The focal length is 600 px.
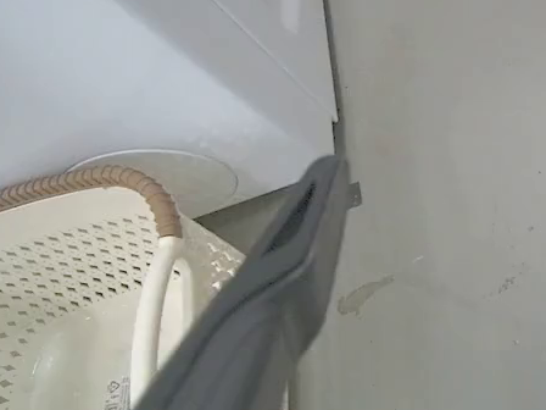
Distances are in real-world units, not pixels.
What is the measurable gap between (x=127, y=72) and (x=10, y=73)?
53mm

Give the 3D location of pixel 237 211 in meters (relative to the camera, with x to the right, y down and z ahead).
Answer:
(-0.027, 0.004, 0.514)

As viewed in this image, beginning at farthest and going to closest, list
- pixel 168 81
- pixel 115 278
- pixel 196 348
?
pixel 115 278 → pixel 168 81 → pixel 196 348

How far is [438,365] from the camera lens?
38.7 cm

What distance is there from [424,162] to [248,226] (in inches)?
5.97

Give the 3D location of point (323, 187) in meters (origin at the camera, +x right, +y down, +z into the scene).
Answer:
(0.008, -0.003, 0.101)

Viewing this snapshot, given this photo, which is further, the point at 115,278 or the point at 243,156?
the point at 115,278

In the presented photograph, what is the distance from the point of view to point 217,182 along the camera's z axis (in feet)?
1.465

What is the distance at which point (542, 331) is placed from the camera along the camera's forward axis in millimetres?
355

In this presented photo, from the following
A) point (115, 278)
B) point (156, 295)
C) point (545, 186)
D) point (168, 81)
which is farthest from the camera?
point (115, 278)

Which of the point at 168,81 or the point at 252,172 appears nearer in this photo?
the point at 168,81

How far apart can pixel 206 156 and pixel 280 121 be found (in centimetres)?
5.6

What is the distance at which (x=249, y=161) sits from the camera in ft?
1.394

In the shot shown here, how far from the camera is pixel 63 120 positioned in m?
0.369

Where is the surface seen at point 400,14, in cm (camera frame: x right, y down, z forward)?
(10.7, -16.8, 50.6)

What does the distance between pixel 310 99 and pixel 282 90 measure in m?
0.043

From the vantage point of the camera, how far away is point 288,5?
0.463 meters

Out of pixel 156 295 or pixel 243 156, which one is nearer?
pixel 156 295

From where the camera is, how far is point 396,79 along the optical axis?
484 mm

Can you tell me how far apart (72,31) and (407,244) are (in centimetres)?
24.8

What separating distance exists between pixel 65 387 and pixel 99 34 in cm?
32.9

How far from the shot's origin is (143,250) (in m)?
0.463

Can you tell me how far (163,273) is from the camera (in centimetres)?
32.1
